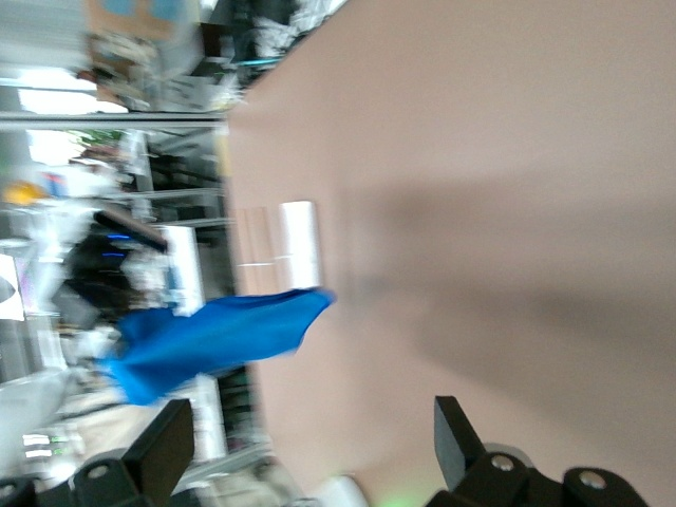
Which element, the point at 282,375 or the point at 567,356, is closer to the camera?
the point at 567,356

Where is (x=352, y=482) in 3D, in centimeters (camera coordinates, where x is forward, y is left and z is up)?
(87.7, -2.5, -49.1)

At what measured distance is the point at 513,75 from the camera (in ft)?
1.431

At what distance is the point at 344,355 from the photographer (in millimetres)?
850

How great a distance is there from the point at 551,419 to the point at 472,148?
0.327 m

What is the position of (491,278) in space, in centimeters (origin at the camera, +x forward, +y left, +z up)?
(50.1, -18.5, -2.8)

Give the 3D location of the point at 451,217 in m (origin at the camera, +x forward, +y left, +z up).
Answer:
(0.544, -0.147, 0.051)

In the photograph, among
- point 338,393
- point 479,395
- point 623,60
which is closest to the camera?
point 623,60

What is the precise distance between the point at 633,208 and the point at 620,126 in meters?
0.073

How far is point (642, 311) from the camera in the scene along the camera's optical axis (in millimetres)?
361

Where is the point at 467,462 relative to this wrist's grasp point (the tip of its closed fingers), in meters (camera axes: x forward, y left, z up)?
(-0.052, -0.046, 0.003)

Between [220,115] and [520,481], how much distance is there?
4.504 ft

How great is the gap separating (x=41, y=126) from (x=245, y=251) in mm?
632

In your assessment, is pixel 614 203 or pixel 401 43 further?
pixel 401 43

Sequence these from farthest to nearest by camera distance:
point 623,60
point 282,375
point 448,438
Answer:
point 282,375
point 623,60
point 448,438

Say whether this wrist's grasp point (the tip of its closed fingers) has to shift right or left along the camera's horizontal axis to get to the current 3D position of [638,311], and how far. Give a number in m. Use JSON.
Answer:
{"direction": "right", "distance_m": 0.279}

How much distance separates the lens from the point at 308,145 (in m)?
0.858

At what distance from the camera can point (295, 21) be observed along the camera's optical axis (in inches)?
32.57

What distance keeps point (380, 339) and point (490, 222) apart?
12.74 inches

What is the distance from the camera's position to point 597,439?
413mm

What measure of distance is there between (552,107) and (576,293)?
0.618 feet

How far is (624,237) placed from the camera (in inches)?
14.39

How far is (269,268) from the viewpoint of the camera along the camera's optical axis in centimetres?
112.5

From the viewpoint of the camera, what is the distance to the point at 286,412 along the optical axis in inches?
47.19

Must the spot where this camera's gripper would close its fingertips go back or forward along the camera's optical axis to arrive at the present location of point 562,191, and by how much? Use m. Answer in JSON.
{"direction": "forward", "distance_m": 0.246}

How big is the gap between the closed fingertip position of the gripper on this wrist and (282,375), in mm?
1075

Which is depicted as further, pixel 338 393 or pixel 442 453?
pixel 338 393
